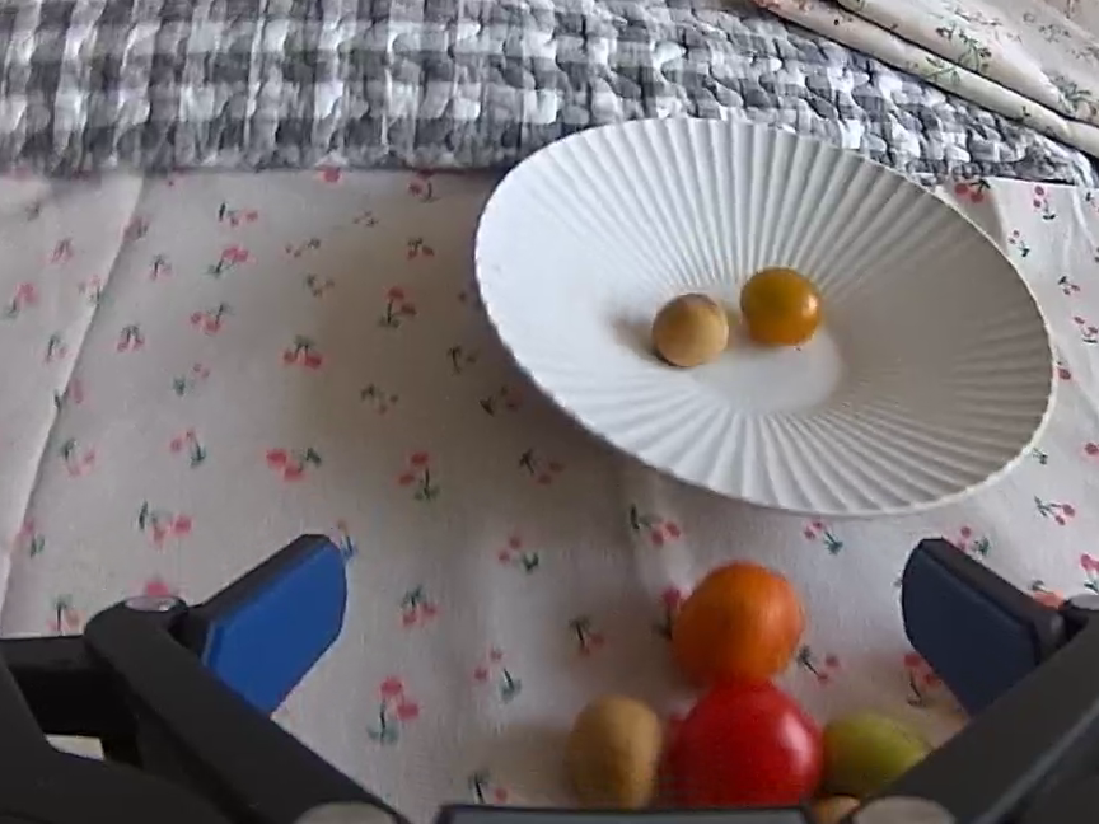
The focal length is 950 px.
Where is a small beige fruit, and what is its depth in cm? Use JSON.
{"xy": [691, 331], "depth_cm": 33.8}
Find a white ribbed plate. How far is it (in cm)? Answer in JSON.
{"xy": [637, 235], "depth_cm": 37.9}
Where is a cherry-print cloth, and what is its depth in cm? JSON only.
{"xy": [1, 388], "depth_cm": 28.6}
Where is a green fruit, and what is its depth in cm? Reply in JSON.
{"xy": [873, 753], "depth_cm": 22.2}
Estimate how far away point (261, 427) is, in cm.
29.9
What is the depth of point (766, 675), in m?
0.238
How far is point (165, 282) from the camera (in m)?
0.343
